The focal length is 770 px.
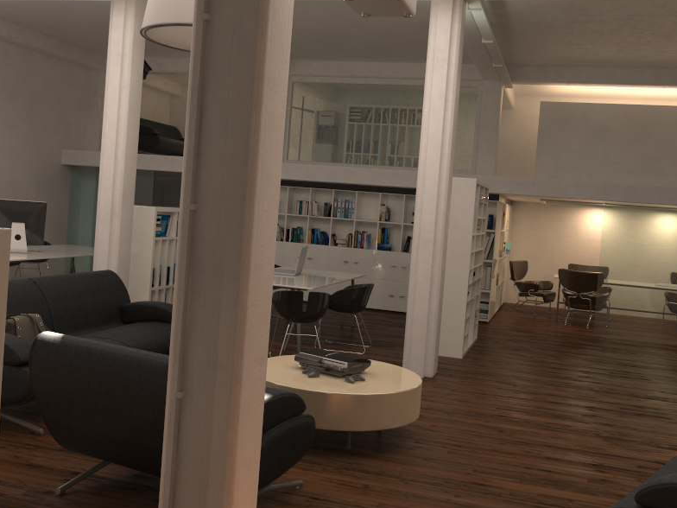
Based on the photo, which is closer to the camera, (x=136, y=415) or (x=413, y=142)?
(x=136, y=415)

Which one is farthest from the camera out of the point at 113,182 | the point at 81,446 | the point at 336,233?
the point at 336,233

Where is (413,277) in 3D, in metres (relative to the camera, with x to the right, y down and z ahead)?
(0.98, 0.31, 10.01)

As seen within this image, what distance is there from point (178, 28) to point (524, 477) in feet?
16.4

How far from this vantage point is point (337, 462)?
21.1ft

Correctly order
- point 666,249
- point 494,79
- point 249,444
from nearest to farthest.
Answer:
point 249,444, point 666,249, point 494,79

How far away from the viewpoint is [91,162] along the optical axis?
57.7 feet

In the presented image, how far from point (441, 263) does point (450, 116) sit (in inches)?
75.1

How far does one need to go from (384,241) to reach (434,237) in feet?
20.7

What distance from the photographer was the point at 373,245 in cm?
1656

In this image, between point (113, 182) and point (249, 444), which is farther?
point (113, 182)

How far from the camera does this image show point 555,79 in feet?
50.8

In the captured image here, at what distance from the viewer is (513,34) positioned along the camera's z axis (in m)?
13.1

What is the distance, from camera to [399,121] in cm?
1660

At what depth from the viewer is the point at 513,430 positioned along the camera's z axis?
25.6 ft

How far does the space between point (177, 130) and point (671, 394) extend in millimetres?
15701

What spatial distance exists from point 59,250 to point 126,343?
22.9 feet

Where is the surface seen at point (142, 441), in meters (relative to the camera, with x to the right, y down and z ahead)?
(-1.23, 1.17, 4.83)

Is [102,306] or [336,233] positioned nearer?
[102,306]

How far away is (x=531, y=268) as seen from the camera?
19.6 metres

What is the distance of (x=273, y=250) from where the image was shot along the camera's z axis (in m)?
4.11

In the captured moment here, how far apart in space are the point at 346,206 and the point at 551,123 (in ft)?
15.3

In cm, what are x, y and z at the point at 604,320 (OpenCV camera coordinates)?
(519, 130, 1492)
